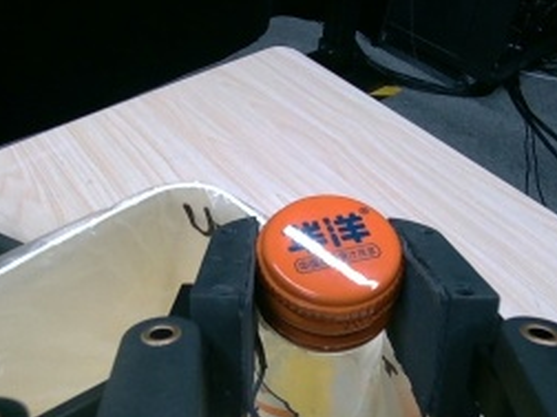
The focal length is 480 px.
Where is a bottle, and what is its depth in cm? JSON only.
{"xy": [321, 354], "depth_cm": 8.9}
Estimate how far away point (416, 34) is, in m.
1.69
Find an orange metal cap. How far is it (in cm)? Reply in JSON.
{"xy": [330, 263], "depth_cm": 8.5}
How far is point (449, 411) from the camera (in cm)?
7.9
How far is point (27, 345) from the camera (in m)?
0.20
